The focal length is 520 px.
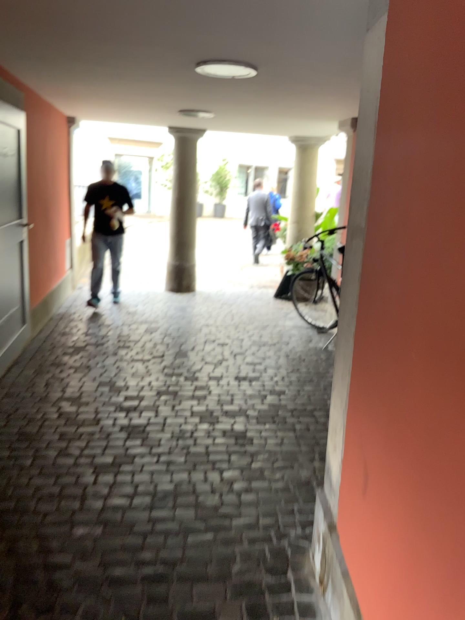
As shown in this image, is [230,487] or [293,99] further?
[293,99]

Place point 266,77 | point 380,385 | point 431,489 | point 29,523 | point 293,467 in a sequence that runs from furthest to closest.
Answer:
point 266,77 > point 293,467 > point 29,523 > point 380,385 > point 431,489

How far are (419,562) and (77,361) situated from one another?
345 cm

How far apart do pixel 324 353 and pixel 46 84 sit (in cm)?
317

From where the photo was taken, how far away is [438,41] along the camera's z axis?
99cm

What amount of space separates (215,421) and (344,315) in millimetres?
1623

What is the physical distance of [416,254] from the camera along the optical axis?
1083 mm

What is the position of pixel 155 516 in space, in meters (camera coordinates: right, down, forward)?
(-0.32, 0.90, 2.19)

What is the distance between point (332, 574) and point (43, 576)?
1001 millimetres

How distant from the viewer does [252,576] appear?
1876 millimetres

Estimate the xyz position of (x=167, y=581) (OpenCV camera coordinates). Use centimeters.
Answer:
(-23, 97, 182)

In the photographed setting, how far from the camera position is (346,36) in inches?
87.5

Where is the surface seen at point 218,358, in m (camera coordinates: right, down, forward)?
(-0.11, 0.46, 4.32)

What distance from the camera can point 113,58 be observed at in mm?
3031

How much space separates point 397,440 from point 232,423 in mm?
2068

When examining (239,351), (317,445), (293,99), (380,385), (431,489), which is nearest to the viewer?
(431,489)

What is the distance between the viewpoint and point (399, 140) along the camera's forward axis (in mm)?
1221

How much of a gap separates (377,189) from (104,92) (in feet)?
11.6

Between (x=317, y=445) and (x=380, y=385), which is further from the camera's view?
(x=317, y=445)

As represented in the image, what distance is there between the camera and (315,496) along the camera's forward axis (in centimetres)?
207

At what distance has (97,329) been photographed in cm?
487

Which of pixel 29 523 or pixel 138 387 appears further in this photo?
pixel 138 387

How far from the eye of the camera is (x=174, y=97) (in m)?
4.25
